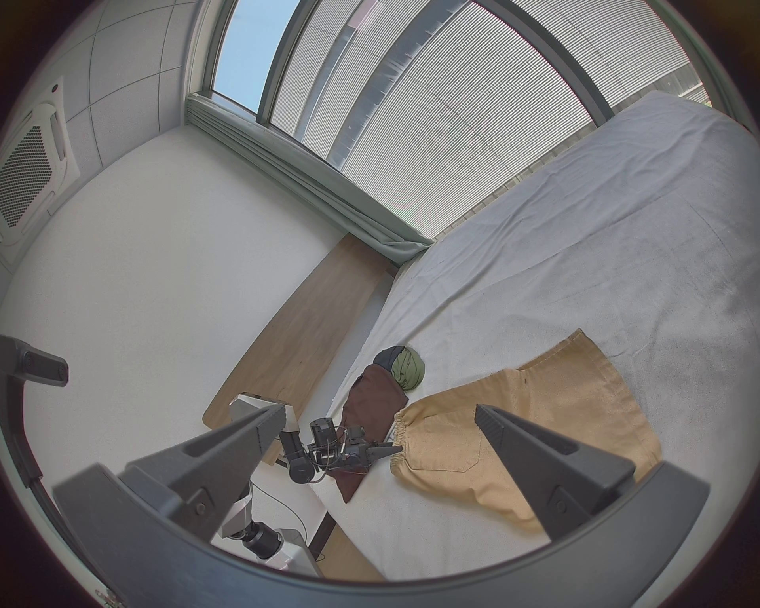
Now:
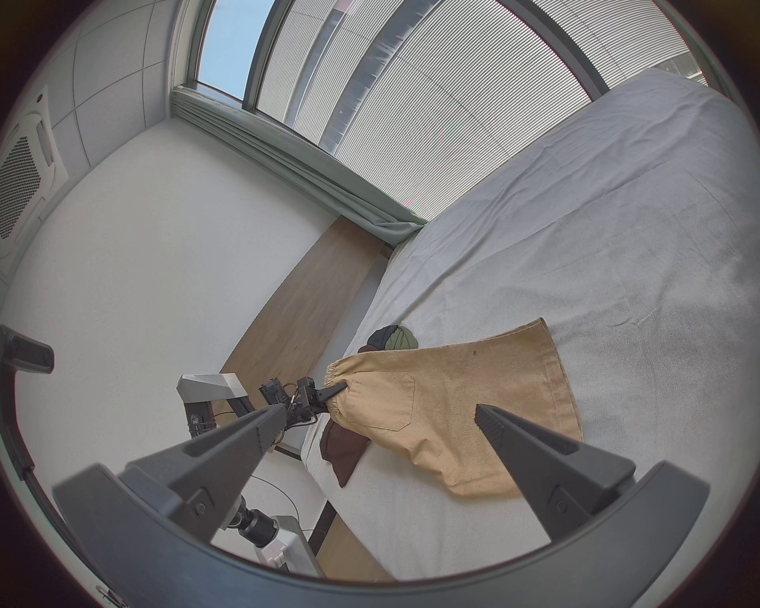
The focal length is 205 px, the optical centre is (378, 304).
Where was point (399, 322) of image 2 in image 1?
[405, 343]
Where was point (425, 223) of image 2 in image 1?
[431, 244]
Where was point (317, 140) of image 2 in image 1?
[325, 154]
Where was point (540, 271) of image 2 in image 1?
[544, 301]
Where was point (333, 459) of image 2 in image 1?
[337, 475]
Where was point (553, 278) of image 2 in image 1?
[556, 309]
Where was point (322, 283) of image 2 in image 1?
[329, 299]
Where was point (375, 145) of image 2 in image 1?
[386, 165]
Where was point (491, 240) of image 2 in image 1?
[497, 266]
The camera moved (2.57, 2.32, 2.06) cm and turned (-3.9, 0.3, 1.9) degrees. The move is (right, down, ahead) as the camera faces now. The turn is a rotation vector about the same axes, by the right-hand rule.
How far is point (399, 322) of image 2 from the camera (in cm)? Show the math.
Match in image 1: (405, 343)
Lens distortion: small
Corrected for the turn = (405, 343) rotated by (3.9, -0.3, -1.9) degrees = (405, 328)
Parallax in x = 405 - 399 = 6 px, too small to triangulate
Depth: about 75.6 cm
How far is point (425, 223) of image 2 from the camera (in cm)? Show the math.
Match in image 1: (431, 244)
Lens distortion: small
Corrected for the turn = (431, 244) rotated by (3.9, -0.3, -1.9) degrees = (429, 227)
Parallax in x = 429 - 425 = 4 px, too small to triangulate
Depth: about 129.5 cm
